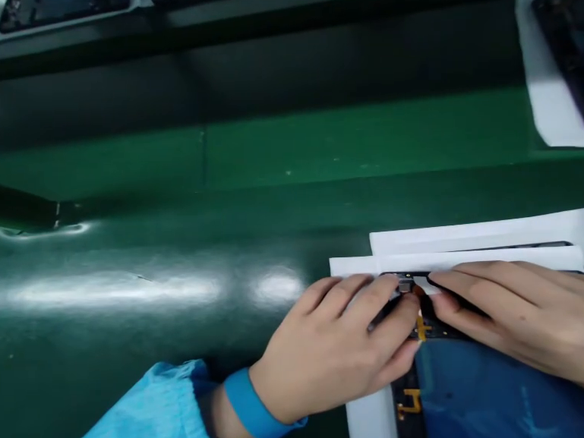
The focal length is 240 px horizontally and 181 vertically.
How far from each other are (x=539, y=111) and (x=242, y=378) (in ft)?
1.400

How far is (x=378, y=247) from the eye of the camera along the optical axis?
22.8cm

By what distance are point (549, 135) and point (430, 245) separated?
0.618 feet

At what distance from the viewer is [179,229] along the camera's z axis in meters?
0.259

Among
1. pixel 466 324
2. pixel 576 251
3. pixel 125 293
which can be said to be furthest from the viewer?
pixel 125 293

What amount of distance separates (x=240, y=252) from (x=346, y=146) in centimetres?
19.5

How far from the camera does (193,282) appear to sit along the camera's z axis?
236 mm

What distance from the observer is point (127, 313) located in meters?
0.232

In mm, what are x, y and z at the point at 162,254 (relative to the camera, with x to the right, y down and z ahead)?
(-138, 50, 253)

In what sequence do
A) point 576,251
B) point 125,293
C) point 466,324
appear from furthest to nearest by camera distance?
point 125,293 → point 576,251 → point 466,324

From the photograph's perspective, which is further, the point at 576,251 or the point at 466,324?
the point at 576,251

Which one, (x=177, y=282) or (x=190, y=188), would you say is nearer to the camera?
(x=177, y=282)

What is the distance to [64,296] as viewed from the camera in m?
0.247

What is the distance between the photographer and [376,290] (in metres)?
0.171

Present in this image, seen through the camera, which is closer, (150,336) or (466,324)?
(466,324)

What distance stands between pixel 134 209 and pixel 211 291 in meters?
0.152

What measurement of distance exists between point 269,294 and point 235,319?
44mm

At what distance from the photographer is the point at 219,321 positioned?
218 millimetres

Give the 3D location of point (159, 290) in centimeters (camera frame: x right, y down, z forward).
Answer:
(-13.5, 9.7, 23.8)

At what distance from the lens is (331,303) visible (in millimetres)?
176

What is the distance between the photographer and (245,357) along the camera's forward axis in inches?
8.08

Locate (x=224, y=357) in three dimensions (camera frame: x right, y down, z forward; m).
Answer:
(-0.061, 0.167, 0.207)

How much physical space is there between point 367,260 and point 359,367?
0.363ft
